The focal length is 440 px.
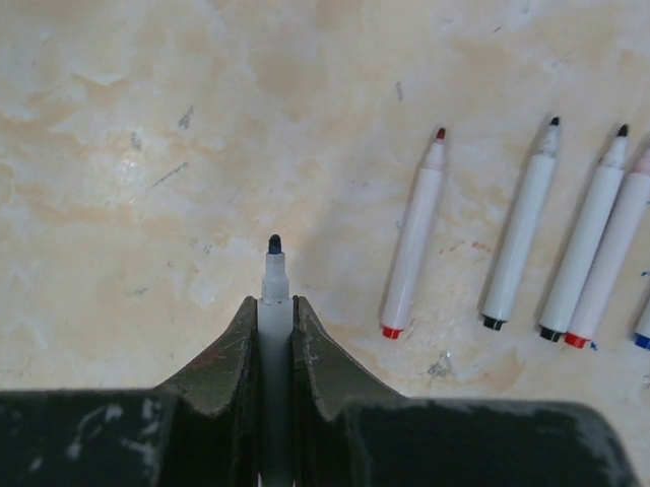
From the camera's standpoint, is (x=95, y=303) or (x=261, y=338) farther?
(x=95, y=303)

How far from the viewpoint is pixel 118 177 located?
0.192 metres

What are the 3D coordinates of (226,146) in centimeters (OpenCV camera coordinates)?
(-4.3, -4.2, 18.8)

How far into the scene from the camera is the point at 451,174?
0.184 meters

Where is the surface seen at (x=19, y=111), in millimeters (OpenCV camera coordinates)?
(-141, -61, 191)

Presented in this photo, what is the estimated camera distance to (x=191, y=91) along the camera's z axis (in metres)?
0.186

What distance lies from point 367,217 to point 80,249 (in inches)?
5.21

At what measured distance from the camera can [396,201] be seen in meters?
0.187

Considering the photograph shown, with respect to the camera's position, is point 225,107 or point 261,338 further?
point 225,107

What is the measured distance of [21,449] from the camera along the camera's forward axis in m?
0.029

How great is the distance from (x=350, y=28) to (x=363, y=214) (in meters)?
0.076

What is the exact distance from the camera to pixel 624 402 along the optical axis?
7.49 inches

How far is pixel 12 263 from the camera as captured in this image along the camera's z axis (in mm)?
198

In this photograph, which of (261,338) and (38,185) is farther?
(38,185)

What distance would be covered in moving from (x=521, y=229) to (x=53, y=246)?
0.206m

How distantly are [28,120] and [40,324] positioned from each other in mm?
97

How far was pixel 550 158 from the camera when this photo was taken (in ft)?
0.572

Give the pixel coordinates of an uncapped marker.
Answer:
[273,267]
